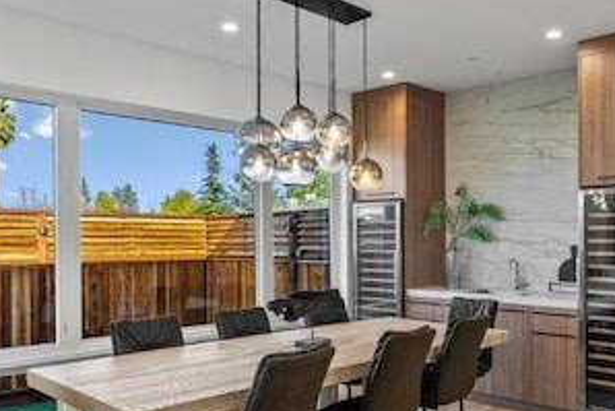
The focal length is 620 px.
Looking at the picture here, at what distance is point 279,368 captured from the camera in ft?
7.98

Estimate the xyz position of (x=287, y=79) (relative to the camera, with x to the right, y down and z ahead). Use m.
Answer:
(-0.15, -1.14, 5.77)

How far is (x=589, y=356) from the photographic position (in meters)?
4.13

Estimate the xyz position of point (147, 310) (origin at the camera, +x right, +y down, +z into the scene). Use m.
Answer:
(-1.23, 0.83, 5.00)

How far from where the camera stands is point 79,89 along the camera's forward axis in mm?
4500

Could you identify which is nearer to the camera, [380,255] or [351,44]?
[351,44]

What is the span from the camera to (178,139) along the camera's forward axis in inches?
206

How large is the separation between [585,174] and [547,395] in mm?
1640

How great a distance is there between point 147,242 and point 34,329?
100cm

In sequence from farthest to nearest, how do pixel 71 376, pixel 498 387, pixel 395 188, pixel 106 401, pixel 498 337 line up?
pixel 395 188 → pixel 498 387 → pixel 498 337 → pixel 71 376 → pixel 106 401

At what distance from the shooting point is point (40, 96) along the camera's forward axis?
4448 mm

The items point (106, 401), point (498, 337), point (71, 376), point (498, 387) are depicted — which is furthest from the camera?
point (498, 387)

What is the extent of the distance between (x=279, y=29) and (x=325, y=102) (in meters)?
1.67

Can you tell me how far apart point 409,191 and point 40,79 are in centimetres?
309

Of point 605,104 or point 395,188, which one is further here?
point 395,188

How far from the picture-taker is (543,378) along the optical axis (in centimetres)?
439

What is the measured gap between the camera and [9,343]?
435 cm

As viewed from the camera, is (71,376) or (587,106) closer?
(71,376)

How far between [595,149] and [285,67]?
263cm

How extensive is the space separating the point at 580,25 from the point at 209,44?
8.73 ft

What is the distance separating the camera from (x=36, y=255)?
449 cm

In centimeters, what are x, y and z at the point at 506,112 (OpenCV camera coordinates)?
(185, -85, 561)

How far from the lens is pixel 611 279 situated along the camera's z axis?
4.06 metres
